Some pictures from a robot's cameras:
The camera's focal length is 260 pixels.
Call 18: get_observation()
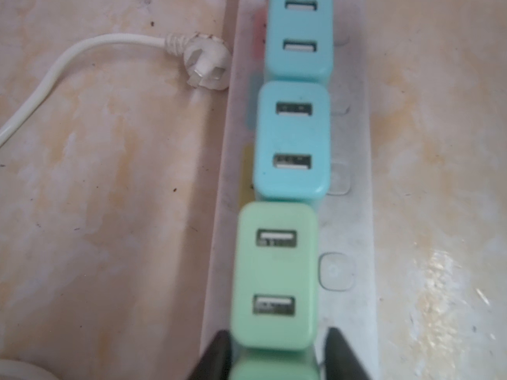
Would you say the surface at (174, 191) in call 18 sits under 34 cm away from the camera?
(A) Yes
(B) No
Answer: (A) Yes
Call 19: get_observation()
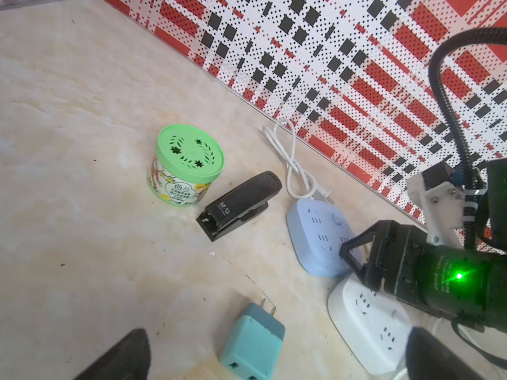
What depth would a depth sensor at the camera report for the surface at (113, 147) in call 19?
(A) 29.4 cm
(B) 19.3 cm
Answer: (A) 29.4 cm
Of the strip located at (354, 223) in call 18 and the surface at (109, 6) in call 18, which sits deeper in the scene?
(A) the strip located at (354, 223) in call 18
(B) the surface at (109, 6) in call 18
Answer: (B) the surface at (109, 6) in call 18
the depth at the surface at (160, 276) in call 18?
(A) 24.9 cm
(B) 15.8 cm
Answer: (B) 15.8 cm
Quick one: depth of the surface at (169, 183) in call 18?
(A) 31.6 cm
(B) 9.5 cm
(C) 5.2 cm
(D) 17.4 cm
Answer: (D) 17.4 cm
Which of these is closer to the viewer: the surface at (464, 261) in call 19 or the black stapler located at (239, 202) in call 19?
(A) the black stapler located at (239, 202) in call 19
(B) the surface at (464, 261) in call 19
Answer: (B) the surface at (464, 261) in call 19
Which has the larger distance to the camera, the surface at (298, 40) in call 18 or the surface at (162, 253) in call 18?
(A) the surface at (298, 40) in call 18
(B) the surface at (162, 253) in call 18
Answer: (B) the surface at (162, 253) in call 18
